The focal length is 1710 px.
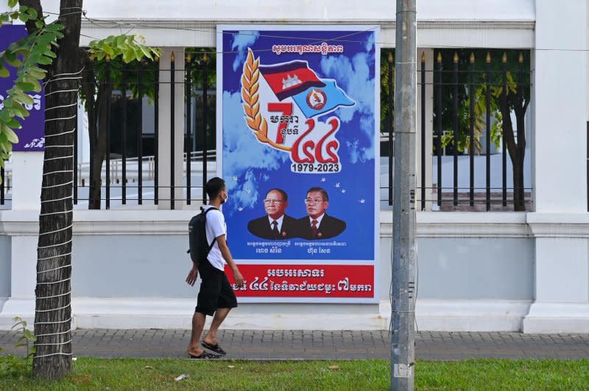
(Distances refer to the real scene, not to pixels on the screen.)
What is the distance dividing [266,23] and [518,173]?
338 centimetres

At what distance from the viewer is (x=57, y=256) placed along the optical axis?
13.0 metres

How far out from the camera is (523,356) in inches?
645

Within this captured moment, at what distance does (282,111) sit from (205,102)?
839 millimetres

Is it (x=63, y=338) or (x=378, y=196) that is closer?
(x=63, y=338)

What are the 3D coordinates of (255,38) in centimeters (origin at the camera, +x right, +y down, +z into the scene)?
(-42, -171, 1866)

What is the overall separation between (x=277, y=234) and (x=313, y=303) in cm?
85

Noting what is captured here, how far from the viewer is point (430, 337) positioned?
59.6ft

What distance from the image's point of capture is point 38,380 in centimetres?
1290

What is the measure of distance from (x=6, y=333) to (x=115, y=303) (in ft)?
4.36

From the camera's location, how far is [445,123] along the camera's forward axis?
86.8 feet

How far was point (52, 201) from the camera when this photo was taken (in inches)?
509

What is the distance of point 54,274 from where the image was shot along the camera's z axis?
13.0 metres

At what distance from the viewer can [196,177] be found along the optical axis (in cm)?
2736

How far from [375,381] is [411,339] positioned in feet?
3.71

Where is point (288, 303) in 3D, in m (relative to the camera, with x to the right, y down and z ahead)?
(-0.06, 1.19, 18.82)

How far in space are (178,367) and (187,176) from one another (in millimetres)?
4926

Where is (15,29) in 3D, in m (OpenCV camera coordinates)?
(-3.01, -1.80, 18.54)

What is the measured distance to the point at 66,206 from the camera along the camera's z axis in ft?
42.8

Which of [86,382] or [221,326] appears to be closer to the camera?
[86,382]

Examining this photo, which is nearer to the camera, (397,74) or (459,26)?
(397,74)
